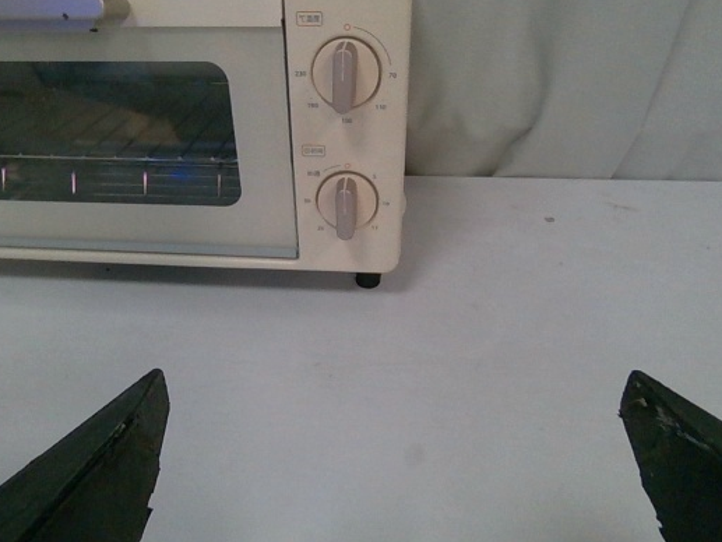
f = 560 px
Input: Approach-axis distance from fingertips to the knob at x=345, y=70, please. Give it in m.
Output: About 0.214m, forward only.
